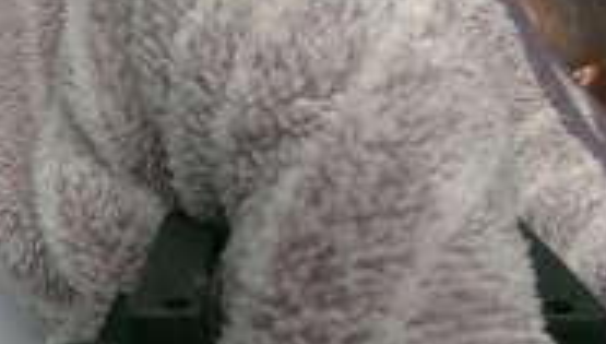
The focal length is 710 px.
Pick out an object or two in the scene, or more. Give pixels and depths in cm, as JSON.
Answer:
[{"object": "cloth", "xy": [342, 217], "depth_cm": 6.8}]

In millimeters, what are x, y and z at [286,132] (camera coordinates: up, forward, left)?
(4, 75, 2)

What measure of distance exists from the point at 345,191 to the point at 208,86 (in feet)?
0.074

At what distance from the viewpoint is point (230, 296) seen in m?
0.072

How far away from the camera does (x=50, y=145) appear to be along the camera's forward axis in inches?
3.96

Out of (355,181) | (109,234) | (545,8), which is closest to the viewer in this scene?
(355,181)

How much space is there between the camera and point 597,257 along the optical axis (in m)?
0.100

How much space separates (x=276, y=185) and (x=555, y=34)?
14.0 centimetres

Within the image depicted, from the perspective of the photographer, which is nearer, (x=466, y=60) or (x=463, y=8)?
(x=466, y=60)

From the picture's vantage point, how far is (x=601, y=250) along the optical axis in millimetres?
101

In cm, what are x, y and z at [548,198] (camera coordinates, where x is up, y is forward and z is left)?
(-0.4, 10.6, -3.6)

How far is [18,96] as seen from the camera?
12.4 centimetres

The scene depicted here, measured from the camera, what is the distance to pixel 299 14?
7.8 cm

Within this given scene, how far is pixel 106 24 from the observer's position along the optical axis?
0.098 m

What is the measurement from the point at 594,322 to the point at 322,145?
33 millimetres

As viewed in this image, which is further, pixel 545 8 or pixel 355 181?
pixel 545 8

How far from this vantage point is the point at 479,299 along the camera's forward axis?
67 mm

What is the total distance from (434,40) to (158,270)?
39mm
